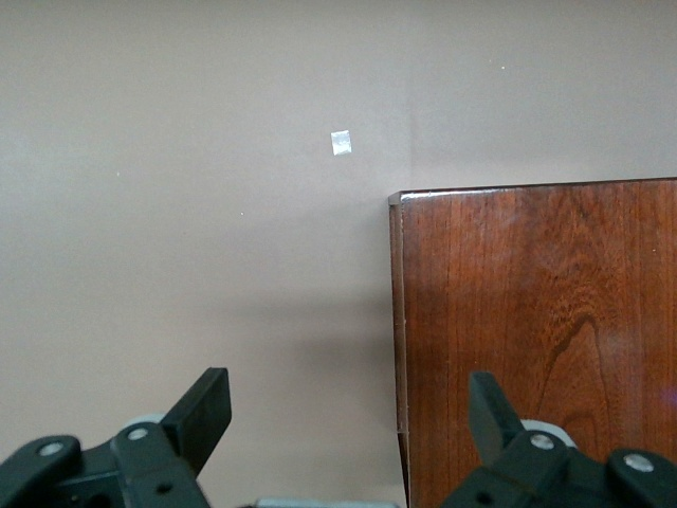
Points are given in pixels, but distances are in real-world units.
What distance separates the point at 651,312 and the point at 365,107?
0.391 metres

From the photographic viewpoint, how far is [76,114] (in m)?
0.564

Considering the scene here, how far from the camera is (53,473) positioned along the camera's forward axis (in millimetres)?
92

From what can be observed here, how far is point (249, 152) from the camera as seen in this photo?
556 mm

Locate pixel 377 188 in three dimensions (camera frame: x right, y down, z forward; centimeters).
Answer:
(4.8, -9.4, 55.3)

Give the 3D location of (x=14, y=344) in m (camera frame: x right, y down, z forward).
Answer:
(-0.493, 0.129, 0.611)

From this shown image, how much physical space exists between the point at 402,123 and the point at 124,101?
381 mm

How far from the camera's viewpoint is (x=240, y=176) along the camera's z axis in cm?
56.1

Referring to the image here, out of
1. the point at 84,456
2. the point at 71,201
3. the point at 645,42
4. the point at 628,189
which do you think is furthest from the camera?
the point at 71,201

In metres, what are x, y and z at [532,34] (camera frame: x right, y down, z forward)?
(0.244, -0.286, 0.518)

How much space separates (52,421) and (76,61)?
20.85 inches

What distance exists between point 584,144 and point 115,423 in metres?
0.777

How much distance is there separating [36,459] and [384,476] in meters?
0.594

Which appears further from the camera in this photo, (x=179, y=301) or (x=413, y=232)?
(x=179, y=301)

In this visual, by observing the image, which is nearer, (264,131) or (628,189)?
(628,189)

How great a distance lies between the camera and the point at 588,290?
0.349 meters

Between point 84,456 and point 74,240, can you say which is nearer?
point 84,456

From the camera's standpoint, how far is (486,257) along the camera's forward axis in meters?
0.349

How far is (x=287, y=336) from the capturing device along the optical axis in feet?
1.915

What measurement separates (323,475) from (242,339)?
0.780 feet

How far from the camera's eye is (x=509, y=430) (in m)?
0.105

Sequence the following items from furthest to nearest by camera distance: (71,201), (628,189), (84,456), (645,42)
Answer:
1. (71,201)
2. (645,42)
3. (628,189)
4. (84,456)

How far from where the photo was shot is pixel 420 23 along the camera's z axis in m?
0.525
